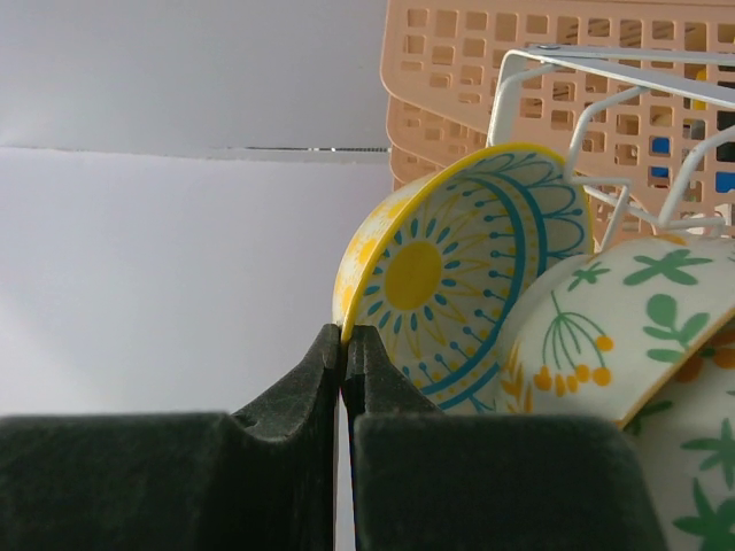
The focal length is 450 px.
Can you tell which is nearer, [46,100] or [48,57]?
[48,57]

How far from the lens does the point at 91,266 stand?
0.679m

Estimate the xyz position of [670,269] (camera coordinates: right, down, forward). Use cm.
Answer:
(7.4, -0.2, 11.0)

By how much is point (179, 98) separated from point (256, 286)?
0.844 ft

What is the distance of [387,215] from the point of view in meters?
0.148

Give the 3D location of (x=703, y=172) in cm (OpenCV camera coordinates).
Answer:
(21.1, -6.6, 28.2)

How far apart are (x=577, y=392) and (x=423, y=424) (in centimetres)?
8.8

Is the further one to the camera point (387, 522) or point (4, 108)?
point (4, 108)

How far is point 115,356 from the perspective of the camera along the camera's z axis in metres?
0.652

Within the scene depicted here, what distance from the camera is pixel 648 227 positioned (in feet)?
1.175

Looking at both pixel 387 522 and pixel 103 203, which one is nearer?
pixel 387 522

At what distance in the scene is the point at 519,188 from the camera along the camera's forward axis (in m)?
0.178

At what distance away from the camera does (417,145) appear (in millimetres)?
386

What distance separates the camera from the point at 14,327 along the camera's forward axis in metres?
0.681

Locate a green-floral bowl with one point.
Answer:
(626, 311)

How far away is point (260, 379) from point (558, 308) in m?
0.547

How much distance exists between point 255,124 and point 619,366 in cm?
55.9

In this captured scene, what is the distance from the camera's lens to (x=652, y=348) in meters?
0.099
